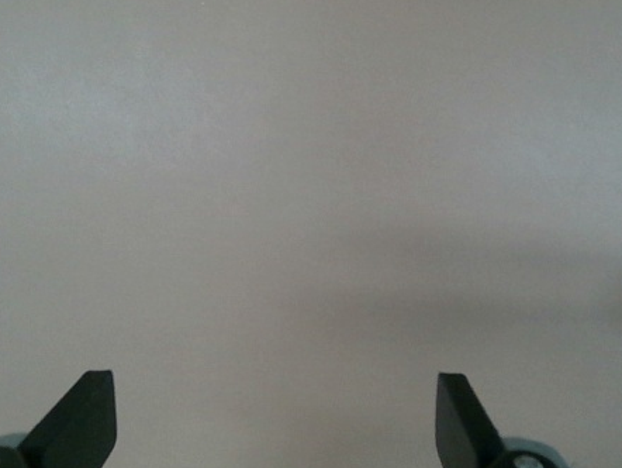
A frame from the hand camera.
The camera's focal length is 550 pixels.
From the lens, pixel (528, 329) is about 640 millimetres away.
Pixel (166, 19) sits 573 millimetres from the camera.
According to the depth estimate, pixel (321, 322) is 625 millimetres from the camera.
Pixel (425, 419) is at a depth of 647 millimetres.
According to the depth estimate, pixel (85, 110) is 581 millimetres from the camera.
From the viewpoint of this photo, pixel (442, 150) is 607 millimetres away.
